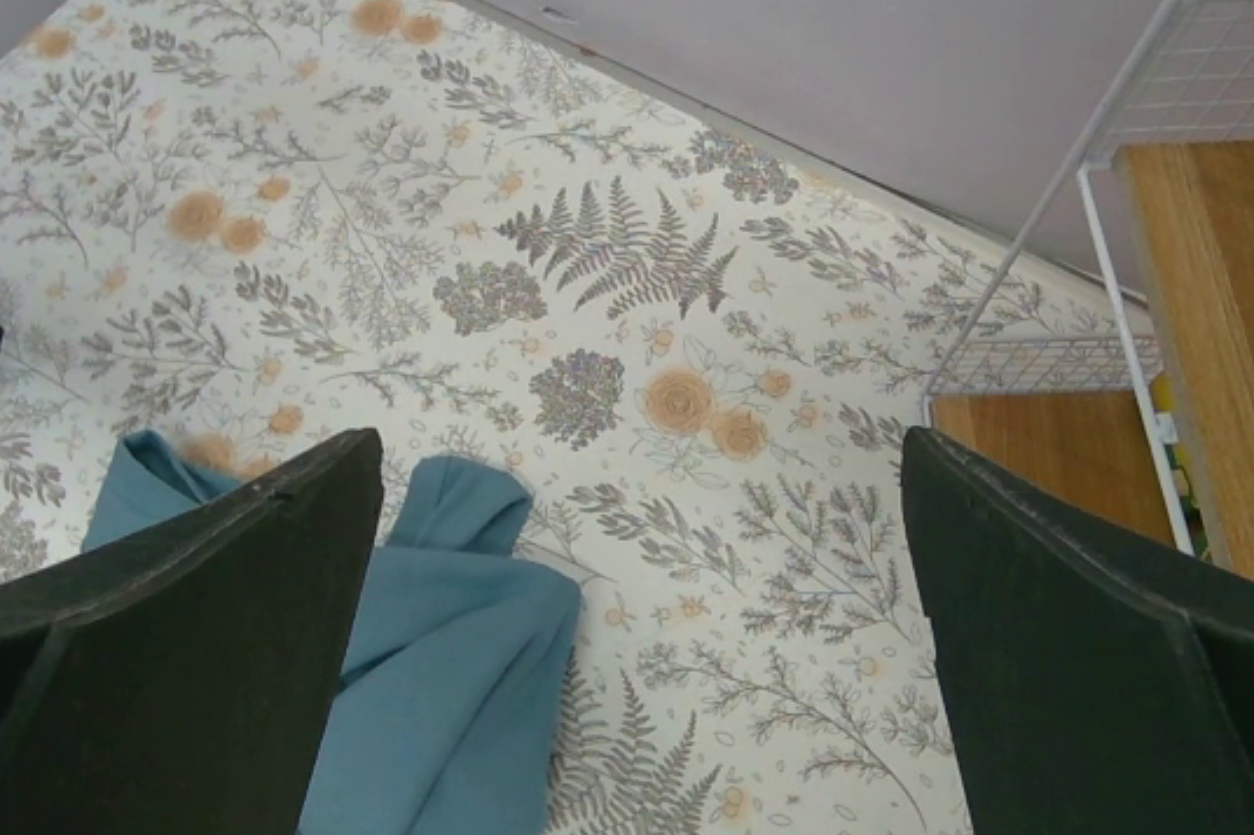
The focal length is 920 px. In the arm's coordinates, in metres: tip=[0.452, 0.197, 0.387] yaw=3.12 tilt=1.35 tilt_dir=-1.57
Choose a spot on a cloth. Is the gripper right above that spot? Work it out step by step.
Cloth: pixel (429, 775)
Spot straight below the gripper: (697, 691)
Error right in the image ≈ -0.121 m
Error up in the image ≈ -0.041 m
Image right, in the arm's axes = (cos(yaw), sin(yaw)) = (cos(3.12), sin(3.12)) = (-1.000, 0.022)
Image up, in the arm's axes = (-sin(yaw), cos(yaw)) = (-0.022, -1.000)
Move = error right · image right + error up · image up = -0.121 · (-1.000, 0.022) + (-0.041) · (-0.022, -1.000) = (0.122, 0.038) m
Goal = tip + move = (0.452, 0.197) + (0.122, 0.038) = (0.574, 0.235) m
Length of the move = √(0.122² + 0.038²) = 0.128 m
Lined up (within 0.02 m)? 0.128 ≥ 0.02, so no
